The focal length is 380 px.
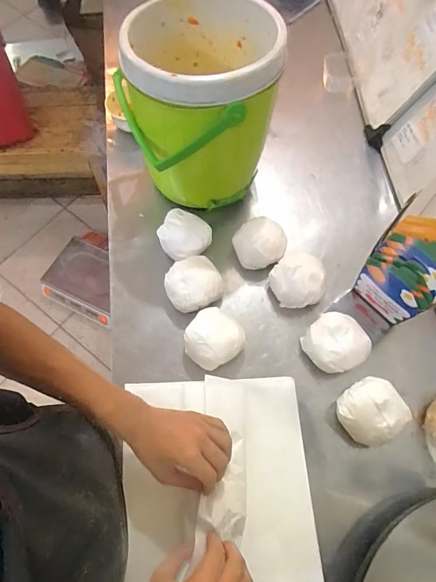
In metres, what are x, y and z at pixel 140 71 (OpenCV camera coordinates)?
(-0.095, -0.261, 0.471)

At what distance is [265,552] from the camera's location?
1.527 feet

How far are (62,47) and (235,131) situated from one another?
1.612 m

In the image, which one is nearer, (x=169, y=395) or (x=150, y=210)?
(x=169, y=395)

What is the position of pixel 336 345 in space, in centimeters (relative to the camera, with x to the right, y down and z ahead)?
(16.5, 7.9, 54.5)

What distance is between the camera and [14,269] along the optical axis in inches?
61.74

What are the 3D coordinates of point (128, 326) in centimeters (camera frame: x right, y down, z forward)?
(-14.4, 5.9, 59.1)

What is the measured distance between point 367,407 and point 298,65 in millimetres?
761

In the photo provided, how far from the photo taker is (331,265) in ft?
2.224

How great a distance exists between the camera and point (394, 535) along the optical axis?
0.452 meters

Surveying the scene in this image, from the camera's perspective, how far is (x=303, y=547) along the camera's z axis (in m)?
0.467

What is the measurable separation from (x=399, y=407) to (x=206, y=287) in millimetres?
310

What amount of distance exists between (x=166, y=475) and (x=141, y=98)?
0.475m

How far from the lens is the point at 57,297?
1442mm

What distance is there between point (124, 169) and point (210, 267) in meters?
0.290

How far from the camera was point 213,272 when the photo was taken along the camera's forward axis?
0.578m

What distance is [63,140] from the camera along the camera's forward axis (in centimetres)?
129.7

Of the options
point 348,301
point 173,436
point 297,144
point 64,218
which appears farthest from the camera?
point 64,218

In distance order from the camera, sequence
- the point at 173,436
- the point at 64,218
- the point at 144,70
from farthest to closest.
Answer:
the point at 64,218 → the point at 144,70 → the point at 173,436

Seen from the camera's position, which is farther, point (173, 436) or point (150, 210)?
point (150, 210)

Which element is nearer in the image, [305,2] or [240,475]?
[240,475]

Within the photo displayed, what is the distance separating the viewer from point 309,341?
57.8 cm
